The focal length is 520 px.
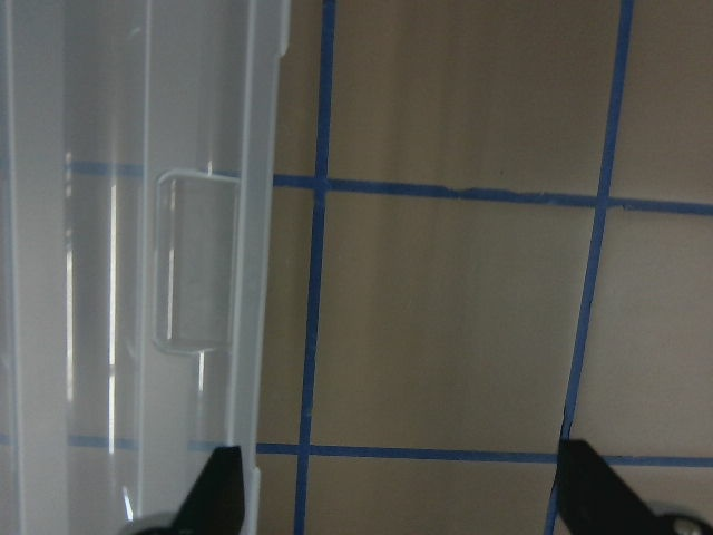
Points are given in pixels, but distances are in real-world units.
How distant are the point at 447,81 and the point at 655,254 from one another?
23.6 cm

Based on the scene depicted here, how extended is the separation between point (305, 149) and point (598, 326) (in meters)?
0.300

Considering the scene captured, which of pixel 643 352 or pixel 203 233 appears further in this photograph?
pixel 643 352

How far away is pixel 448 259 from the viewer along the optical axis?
0.444 m

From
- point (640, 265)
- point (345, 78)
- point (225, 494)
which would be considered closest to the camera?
point (225, 494)

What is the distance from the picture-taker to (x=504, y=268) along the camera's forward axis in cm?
44.8

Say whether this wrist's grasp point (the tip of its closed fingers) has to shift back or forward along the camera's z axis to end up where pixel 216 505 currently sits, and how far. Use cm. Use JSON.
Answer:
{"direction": "back", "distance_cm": 4.1}

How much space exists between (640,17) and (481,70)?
0.435ft

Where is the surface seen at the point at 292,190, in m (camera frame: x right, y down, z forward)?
(-0.055, -0.064, 0.428)

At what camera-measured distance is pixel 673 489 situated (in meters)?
0.502

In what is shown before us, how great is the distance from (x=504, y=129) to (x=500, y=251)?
0.101 meters

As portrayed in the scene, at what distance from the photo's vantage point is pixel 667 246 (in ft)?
1.477

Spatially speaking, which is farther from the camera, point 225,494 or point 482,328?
point 482,328

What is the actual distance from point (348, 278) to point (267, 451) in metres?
0.178

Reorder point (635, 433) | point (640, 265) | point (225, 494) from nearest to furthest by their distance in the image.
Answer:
point (225, 494) < point (640, 265) < point (635, 433)

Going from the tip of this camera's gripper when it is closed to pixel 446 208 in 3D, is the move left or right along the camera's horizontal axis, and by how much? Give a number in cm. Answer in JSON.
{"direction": "right", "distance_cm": 6.2}

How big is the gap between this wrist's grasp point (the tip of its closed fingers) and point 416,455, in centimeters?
34.4

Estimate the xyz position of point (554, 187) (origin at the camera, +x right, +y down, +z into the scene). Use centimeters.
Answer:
(16.4, -6.7, 43.6)

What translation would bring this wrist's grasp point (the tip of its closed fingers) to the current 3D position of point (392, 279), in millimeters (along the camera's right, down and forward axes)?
(17, -48, 286)

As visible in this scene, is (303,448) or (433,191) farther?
(303,448)

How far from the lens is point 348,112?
1.367 ft

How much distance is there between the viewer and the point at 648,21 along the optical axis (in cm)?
41.1

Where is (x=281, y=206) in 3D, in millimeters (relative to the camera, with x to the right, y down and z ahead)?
(-64, -50, 430)

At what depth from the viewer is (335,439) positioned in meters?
0.475

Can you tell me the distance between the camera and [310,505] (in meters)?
0.488

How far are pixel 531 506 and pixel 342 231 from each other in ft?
1.059

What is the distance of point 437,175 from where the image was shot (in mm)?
430
